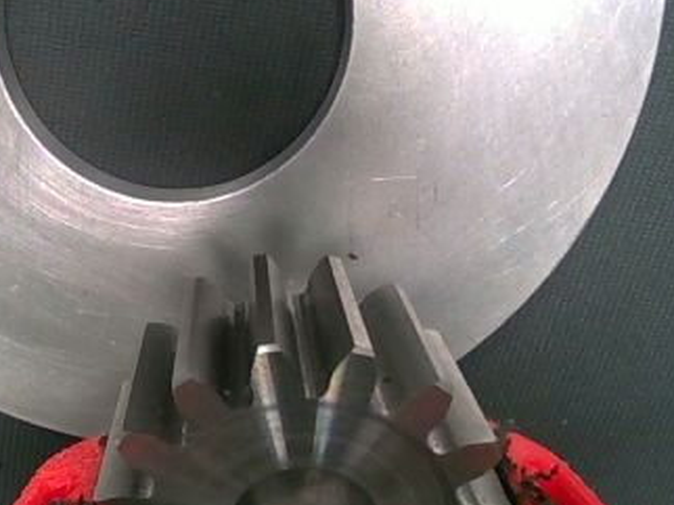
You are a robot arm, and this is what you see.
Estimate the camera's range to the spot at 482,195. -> Close to 13.0 cm.
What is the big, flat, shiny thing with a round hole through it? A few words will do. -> A silver metal ring
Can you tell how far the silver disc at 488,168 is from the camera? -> The camera is 12.8 cm from the silver disc at 488,168.
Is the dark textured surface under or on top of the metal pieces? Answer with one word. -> Under
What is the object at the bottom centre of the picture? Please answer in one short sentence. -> It is a metal gear with long, thick teeth.
